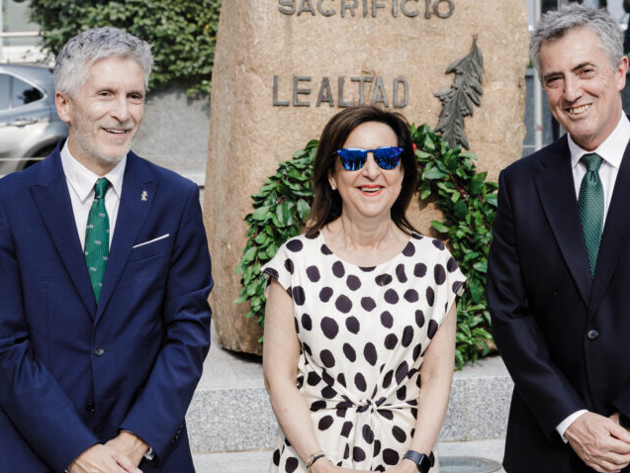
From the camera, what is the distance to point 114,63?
3.06 metres

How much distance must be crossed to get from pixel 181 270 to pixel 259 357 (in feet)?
9.72

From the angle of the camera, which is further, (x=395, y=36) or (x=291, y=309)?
(x=395, y=36)

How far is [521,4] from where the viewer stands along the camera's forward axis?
6.35m

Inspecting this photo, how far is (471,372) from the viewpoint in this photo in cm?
572

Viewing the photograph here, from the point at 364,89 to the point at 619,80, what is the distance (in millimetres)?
2987

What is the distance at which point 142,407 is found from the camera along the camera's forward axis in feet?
10.1

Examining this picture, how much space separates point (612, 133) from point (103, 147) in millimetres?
1382

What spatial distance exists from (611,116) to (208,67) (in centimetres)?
529

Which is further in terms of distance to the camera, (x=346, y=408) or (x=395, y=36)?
(x=395, y=36)

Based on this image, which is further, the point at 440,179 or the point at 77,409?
the point at 440,179

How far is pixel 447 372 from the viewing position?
11.2 feet

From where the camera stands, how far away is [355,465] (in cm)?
335

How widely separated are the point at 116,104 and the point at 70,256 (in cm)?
41

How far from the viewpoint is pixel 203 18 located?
8238mm

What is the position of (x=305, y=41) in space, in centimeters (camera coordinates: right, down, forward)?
(-5, -100, 606)

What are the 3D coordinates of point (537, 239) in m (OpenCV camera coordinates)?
(0.61, 0.01, 3.27)

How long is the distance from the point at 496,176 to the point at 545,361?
3.23 m

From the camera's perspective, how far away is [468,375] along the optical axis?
5626 millimetres

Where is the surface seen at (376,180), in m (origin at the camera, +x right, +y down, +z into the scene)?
(0.17, -0.16, 3.38)

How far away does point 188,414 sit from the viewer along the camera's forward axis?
5.39m
